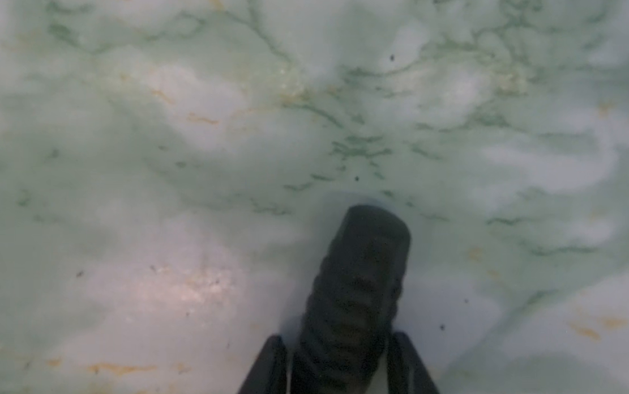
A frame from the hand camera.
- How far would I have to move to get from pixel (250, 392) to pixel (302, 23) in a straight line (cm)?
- I'd say 7.1 cm.
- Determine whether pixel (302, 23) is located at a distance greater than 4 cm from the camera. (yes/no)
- Yes
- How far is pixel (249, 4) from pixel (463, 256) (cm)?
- About 7.4 cm.
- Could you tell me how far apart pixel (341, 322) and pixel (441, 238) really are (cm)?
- Around 3.1 cm, point to point.
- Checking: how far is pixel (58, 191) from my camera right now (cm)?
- That's 9.5 cm.
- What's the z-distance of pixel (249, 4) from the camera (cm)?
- 7.9 cm.
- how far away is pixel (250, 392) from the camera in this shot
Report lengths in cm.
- Looks like 8.2 cm.
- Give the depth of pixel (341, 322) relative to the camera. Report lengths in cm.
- Pixel (341, 322) sits about 8.1 cm away.
